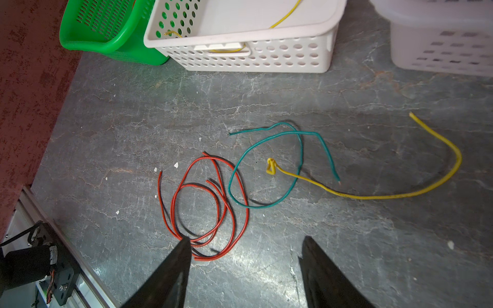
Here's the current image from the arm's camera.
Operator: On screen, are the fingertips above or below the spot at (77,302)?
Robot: In the picture, the fingertips are above the spot at (77,302).
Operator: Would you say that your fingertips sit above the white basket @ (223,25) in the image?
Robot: Nope.
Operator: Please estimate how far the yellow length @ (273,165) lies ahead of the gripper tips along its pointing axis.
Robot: Counting only the direction the gripper points, the yellow length @ (273,165) is ahead of the jaw tips by 13 cm.
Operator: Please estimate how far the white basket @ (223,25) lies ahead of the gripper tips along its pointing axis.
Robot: Counting only the direction the gripper points, the white basket @ (223,25) is ahead of the jaw tips by 29 cm.
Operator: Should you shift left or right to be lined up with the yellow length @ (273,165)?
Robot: The yellow length @ (273,165) is positioned to the gripper's right.
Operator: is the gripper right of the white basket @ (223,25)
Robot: yep
